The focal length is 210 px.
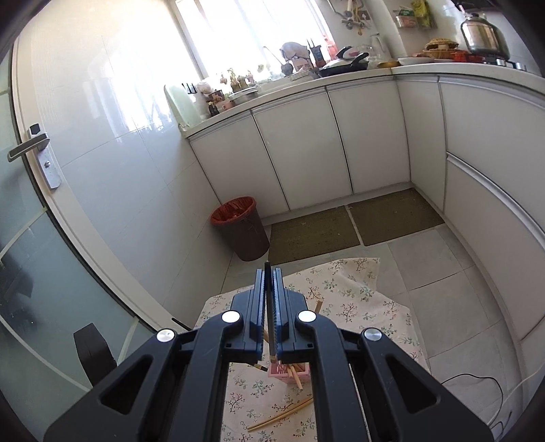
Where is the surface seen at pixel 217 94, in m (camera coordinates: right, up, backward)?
(-0.399, 1.021, -1.380)

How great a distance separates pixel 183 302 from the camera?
0.776 meters

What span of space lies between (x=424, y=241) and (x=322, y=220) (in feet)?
2.034

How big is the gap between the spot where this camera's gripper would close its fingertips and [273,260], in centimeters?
100.8

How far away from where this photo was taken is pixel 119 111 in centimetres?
59.9

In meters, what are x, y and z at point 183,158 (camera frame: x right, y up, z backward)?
(-0.456, 0.350, -1.014)

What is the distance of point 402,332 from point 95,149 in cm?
103.0

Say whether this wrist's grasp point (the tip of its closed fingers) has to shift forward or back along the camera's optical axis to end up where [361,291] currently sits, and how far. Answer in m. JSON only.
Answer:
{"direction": "forward", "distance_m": 0.359}

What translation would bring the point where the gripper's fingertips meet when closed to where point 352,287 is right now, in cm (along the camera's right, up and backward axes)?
(22.0, -13.2, -38.0)

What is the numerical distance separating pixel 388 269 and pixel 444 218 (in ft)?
1.503

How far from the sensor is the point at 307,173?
45.06 inches

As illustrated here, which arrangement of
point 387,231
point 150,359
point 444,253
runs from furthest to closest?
1. point 387,231
2. point 444,253
3. point 150,359

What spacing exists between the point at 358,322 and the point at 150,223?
0.768 meters

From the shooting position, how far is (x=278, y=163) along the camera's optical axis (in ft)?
3.704

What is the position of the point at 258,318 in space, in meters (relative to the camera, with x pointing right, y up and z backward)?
(-0.004, -0.039, -0.081)

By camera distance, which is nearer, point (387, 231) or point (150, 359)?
point (150, 359)

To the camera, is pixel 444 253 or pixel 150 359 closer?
pixel 150 359

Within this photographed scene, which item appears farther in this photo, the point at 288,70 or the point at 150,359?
the point at 288,70

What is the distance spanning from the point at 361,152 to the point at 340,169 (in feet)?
0.524

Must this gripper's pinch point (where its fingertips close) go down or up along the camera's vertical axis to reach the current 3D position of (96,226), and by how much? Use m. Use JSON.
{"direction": "up", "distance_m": 0.029}

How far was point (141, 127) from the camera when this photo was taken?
28.72 inches

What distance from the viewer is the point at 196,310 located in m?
0.836

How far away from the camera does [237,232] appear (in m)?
1.068

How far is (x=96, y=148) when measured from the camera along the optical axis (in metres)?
0.497

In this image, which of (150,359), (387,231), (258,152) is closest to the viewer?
(150,359)

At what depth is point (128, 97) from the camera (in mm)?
645

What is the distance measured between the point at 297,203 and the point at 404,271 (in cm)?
74.1
